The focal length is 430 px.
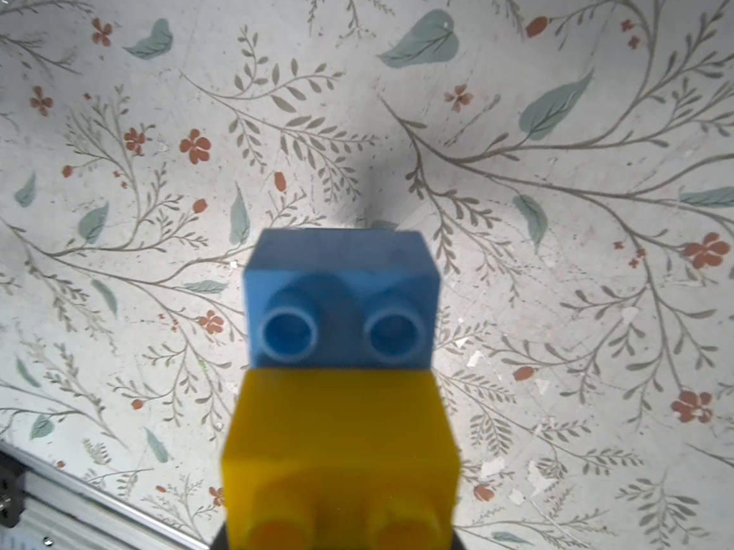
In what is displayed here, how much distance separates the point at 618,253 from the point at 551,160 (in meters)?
0.05

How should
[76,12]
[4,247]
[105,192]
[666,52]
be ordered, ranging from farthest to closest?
[4,247]
[105,192]
[76,12]
[666,52]

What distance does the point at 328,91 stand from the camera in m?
0.20

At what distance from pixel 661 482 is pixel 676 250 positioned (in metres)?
0.12

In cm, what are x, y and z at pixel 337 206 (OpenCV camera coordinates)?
(-1.6, -3.3, 21.8)

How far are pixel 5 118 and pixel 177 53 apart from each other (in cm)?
11.7

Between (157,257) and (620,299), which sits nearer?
(620,299)

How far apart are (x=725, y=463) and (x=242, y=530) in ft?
0.88

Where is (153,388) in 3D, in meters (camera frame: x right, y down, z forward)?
(-0.144, 0.071, 0.279)

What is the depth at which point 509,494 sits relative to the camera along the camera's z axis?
0.26 meters

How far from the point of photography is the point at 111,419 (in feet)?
0.97

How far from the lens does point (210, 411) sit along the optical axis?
0.28 metres

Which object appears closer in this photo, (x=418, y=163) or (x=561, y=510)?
(x=418, y=163)

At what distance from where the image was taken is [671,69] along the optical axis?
17.8cm

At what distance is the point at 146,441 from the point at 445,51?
11.73 inches

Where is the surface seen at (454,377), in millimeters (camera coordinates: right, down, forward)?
(47, 53, 239)

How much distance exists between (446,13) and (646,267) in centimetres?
13.9

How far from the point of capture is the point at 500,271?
21.6 cm

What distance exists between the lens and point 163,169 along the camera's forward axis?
226mm

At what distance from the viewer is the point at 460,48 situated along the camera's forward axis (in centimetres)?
18.7

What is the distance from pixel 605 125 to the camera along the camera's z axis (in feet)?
0.62

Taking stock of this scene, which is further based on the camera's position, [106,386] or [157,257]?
[106,386]

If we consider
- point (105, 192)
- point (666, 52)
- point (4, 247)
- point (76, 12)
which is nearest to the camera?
point (666, 52)
